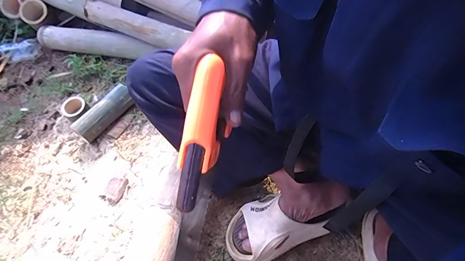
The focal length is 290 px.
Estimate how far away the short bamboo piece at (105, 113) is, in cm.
76.7
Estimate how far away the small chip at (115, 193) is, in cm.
66.9
